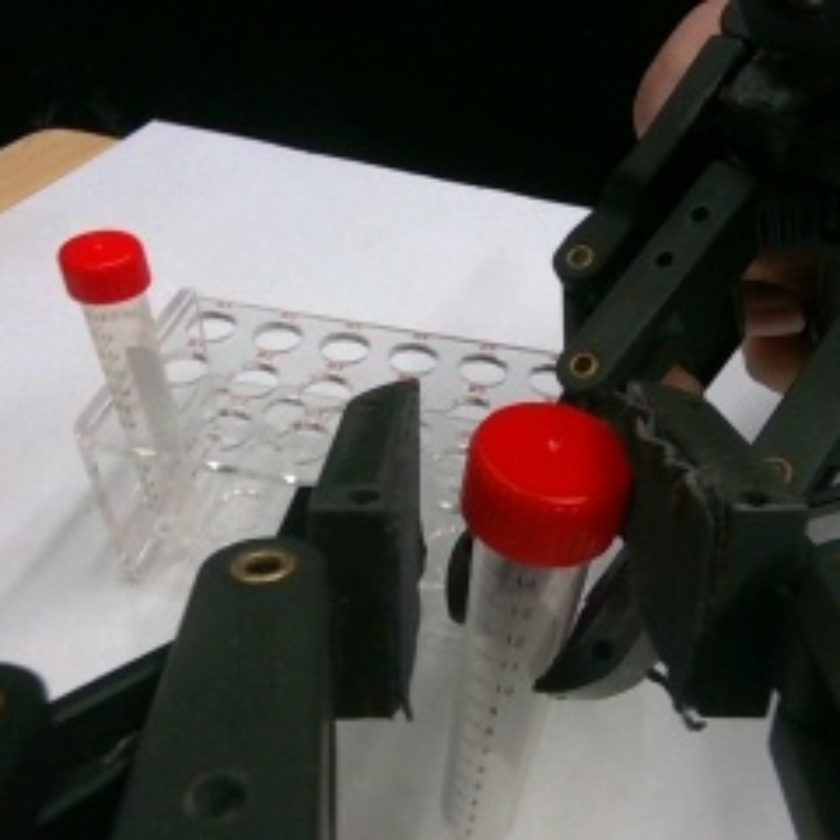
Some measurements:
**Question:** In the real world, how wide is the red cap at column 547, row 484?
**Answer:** 0.021 metres.

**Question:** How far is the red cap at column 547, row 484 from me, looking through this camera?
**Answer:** 0.093 metres.

